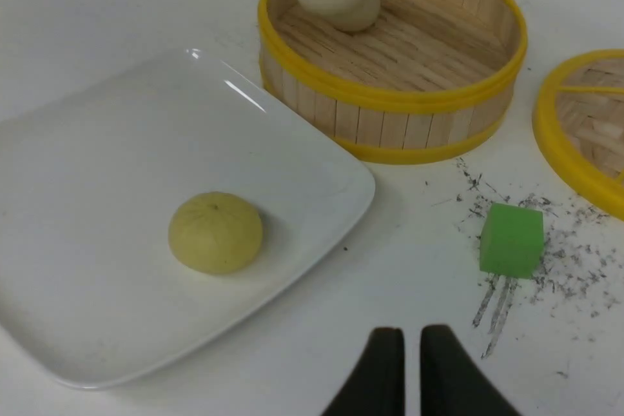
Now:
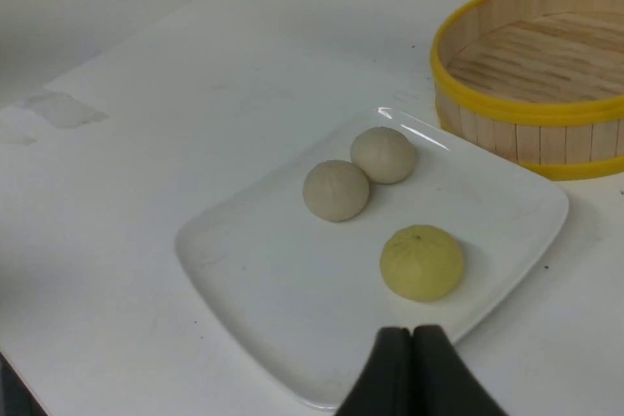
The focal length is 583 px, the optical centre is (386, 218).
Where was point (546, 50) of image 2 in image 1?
[379, 25]
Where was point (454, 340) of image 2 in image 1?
[237, 320]
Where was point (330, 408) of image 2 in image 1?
[86, 388]
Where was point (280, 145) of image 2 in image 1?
[72, 70]
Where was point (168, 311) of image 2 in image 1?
out of view
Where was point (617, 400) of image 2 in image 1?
hidden
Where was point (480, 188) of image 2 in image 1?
[293, 158]
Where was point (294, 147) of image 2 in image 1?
[90, 76]
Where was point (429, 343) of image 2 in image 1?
on the gripper
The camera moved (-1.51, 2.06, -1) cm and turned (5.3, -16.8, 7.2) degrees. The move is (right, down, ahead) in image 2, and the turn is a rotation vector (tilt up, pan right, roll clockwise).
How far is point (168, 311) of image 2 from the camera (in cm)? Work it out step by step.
Same point in image 1: out of view, so can't triangulate
Depth by eye: about 43.1 cm
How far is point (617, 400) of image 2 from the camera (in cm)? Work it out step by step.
Same point in image 1: hidden, so can't triangulate
Depth by eye: about 31.9 cm
